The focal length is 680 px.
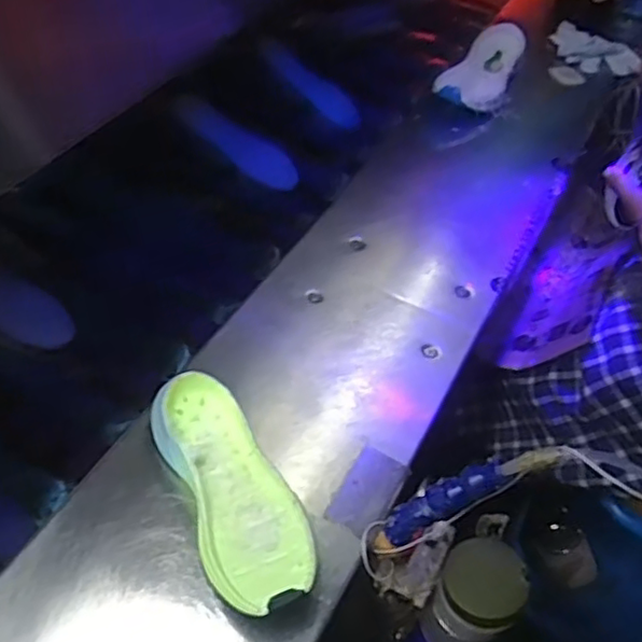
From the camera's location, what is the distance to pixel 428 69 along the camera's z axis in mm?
1507

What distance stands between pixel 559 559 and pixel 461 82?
2.644ft

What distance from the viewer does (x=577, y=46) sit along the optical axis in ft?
4.170

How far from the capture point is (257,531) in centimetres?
55.7

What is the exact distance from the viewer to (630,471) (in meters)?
0.865

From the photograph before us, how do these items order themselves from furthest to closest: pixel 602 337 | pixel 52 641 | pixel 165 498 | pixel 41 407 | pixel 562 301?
pixel 562 301, pixel 602 337, pixel 41 407, pixel 165 498, pixel 52 641

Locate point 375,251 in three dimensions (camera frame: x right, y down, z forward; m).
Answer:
(0.067, -0.086, 0.850)

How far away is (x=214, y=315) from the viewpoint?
0.782 meters

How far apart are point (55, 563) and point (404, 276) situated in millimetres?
497

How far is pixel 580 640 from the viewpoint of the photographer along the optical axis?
1.168 m

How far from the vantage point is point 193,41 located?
89.7 cm

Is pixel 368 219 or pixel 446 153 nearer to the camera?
pixel 368 219

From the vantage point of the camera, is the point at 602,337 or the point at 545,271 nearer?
the point at 602,337

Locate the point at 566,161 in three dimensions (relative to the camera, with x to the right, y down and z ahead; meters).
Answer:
(0.358, -0.234, 1.014)

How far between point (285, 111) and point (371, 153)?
15.8 centimetres

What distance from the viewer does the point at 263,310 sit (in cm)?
75.5

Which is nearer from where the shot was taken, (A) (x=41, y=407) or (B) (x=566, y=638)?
(A) (x=41, y=407)

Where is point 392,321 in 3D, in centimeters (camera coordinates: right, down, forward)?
(8.0, 0.1, 77.1)

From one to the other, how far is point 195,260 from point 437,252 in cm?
31.2

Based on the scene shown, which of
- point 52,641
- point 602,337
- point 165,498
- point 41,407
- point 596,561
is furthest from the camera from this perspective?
point 596,561

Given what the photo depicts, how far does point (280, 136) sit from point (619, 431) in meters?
0.678

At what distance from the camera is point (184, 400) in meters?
0.621

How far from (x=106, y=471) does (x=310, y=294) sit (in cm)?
30.1
